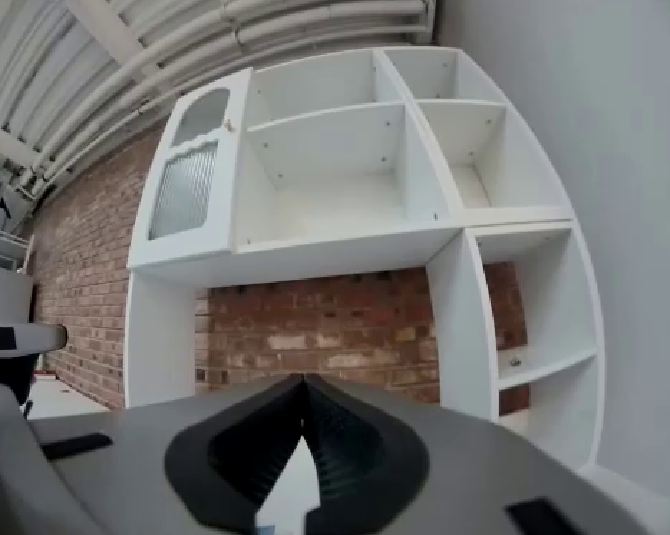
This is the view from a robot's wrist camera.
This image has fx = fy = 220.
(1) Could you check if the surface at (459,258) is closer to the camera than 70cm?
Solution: Yes.
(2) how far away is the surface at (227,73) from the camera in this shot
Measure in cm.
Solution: Relative to the camera, the surface at (227,73) sits at a depth of 91.2cm.
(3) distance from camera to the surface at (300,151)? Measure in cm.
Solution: The depth of the surface at (300,151) is 52.8cm.
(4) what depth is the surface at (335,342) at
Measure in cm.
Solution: The surface at (335,342) is at a depth of 58.8cm.
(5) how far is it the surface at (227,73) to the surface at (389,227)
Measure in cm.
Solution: Taking depth into account, the surface at (227,73) and the surface at (389,227) are 140.0cm apart.
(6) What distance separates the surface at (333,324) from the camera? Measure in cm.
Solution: The surface at (333,324) is at a depth of 60.0cm.
